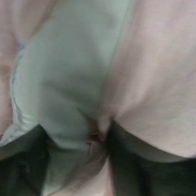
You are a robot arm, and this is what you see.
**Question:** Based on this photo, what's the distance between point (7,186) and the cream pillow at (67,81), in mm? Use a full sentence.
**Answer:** Between point (7,186) and the cream pillow at (67,81), the distance is 88 mm.

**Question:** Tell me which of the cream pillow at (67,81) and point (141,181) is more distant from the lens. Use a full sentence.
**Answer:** When the cream pillow at (67,81) and point (141,181) are compared by camera distance, the farther is the cream pillow at (67,81).

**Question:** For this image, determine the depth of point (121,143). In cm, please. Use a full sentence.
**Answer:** The distance between the lens and point (121,143) is 9.2 cm.

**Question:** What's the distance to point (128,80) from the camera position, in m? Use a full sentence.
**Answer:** Point (128,80) sits 0.157 m from the camera.

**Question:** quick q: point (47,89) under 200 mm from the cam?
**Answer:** Yes.

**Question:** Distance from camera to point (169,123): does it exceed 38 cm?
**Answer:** No.

